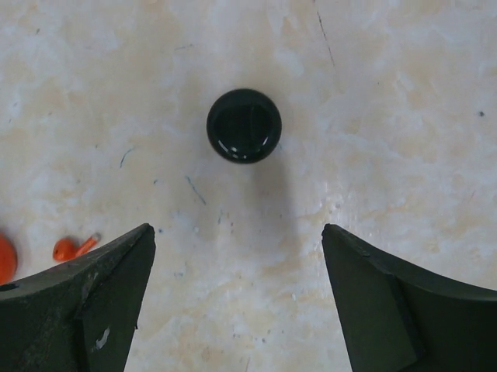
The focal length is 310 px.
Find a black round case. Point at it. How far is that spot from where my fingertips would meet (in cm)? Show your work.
Where the fingertips would meet: at (240, 229), depth ≈ 14.9 cm
Black round case: at (244, 125), depth ≈ 19.4 cm
Forward = object depth − fingertip depth = 19.4 − 14.9 = 4.5 cm
Right of the fingertips ≈ 0.1 cm
Down from the fingertips ≈ -6.1 cm
Total distance = √(forward² + right² + down²) = √(4.5² + 0.1² + (-6.1)²) = 7.6 cm
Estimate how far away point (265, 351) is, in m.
0.219
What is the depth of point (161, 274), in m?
0.219
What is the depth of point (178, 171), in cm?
21.5
